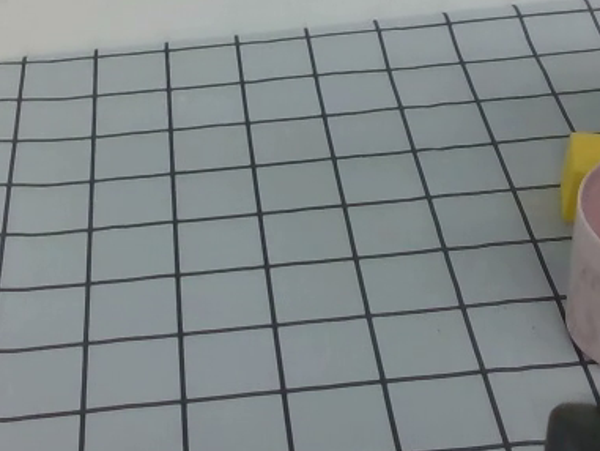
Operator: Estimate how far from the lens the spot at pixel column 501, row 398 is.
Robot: 49.2 centimetres
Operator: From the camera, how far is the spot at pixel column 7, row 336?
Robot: 52.4 centimetres
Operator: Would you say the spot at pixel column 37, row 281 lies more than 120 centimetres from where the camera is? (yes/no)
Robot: no
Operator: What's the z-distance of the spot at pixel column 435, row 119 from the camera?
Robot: 65.6 centimetres
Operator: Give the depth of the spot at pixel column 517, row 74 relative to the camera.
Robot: 69.0 centimetres
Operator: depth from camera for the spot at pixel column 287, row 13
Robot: 73.0 centimetres
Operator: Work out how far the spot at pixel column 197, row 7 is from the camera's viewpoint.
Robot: 71.5 centimetres
